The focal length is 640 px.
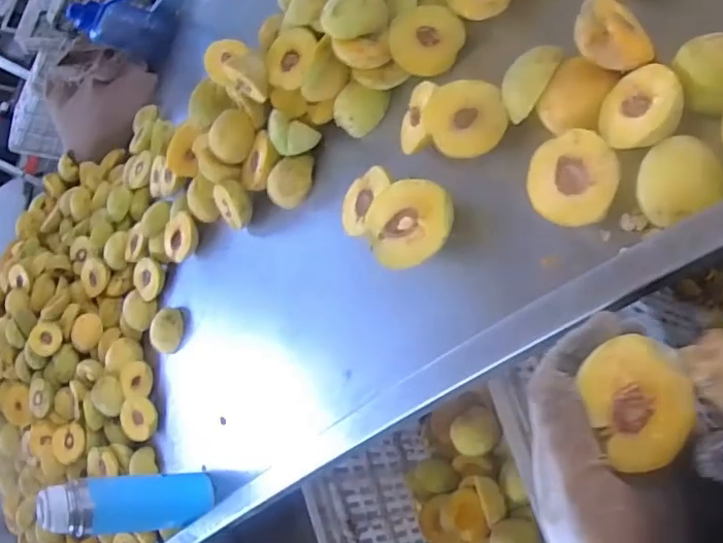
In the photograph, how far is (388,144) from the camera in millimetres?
632

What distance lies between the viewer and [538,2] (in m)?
0.53

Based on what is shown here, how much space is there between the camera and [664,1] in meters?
0.43

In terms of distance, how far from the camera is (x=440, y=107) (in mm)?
499

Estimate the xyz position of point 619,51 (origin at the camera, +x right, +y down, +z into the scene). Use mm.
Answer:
(158, -156, 389)

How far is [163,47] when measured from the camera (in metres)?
1.16

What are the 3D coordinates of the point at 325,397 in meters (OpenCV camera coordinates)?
(-0.036, 0.117, 0.605)

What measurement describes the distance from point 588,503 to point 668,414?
67 millimetres

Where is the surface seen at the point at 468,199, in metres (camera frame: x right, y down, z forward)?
(0.085, -0.059, 0.516)

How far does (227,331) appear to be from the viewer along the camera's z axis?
0.78 metres

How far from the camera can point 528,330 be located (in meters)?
0.39

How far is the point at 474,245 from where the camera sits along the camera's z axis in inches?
19.57

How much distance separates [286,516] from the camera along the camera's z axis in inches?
45.57
